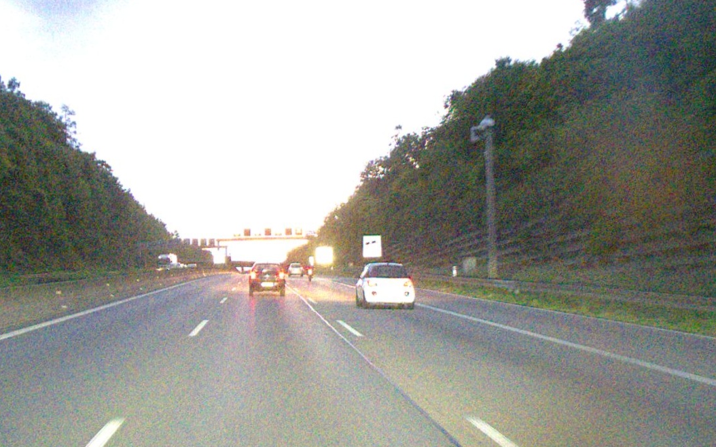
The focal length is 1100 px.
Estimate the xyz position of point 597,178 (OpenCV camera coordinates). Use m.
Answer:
(10.49, -1.87, 49.05)

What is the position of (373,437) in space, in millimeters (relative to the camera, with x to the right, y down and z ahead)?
(136, 1789, 9602)

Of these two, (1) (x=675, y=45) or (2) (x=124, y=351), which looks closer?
(2) (x=124, y=351)

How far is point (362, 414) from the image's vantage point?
1088cm

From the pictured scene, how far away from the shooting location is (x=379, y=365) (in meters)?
16.2

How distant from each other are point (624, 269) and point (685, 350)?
25668 millimetres

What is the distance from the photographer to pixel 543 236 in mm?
57551

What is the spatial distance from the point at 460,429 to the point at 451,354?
26.4ft

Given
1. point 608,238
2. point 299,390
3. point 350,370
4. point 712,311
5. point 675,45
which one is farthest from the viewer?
point 675,45

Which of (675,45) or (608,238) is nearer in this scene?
(608,238)

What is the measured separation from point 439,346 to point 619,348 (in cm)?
316

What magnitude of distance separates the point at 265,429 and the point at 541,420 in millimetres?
2731

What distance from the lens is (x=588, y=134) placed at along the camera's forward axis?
54.2 metres

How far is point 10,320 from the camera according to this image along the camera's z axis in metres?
24.3

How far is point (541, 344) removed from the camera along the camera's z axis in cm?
2068

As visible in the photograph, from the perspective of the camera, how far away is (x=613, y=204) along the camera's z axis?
45.4 metres

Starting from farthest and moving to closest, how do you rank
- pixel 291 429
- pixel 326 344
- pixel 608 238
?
pixel 608 238 > pixel 326 344 > pixel 291 429

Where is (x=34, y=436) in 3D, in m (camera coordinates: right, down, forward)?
(-2.83, 1.78, 9.42)

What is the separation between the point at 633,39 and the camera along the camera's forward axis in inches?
2207

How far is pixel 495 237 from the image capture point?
68222 millimetres

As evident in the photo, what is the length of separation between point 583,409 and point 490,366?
443cm

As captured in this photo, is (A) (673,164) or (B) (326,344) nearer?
(B) (326,344)

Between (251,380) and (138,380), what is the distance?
1451 millimetres
